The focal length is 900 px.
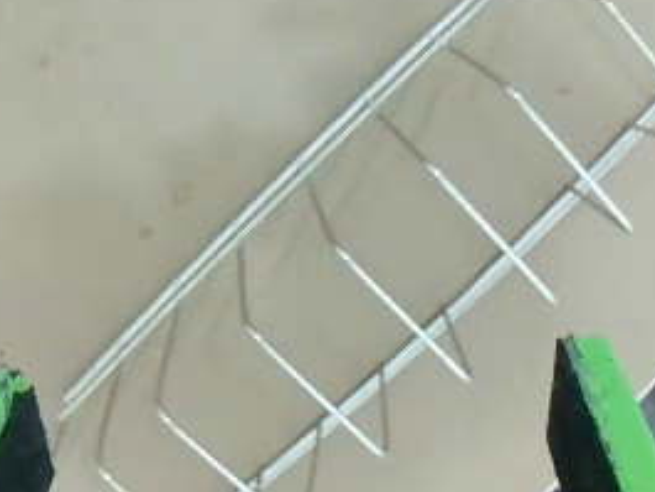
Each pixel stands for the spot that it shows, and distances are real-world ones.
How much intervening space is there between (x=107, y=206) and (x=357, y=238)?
10.5 cm

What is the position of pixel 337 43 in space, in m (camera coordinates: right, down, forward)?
(0.004, -0.080, 0.351)

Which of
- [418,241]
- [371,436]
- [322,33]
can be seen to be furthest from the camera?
[371,436]

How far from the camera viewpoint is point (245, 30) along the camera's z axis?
348 millimetres

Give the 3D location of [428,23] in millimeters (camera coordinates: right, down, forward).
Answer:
(41, -89, 351)

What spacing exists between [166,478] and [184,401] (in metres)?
0.042

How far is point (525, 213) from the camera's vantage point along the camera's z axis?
0.375 meters

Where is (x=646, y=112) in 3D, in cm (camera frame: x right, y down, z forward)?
(13.6, -5.5, 36.4)

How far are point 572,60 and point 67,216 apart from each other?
0.220 metres

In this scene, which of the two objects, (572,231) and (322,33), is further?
(572,231)

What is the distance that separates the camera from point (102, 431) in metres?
0.397

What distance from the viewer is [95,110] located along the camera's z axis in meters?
0.355

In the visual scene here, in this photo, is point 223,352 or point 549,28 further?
point 223,352

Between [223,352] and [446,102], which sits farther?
[223,352]

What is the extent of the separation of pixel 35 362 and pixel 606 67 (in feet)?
0.913

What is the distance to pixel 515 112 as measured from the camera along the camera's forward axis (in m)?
0.362

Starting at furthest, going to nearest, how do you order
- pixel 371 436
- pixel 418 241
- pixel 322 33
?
pixel 371 436 → pixel 418 241 → pixel 322 33

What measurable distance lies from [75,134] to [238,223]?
0.252 ft

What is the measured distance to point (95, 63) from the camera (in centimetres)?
34.9

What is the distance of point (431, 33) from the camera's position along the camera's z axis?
13.81 inches

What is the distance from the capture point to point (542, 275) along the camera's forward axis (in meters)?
0.383

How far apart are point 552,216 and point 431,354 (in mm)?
80

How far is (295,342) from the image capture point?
0.387m
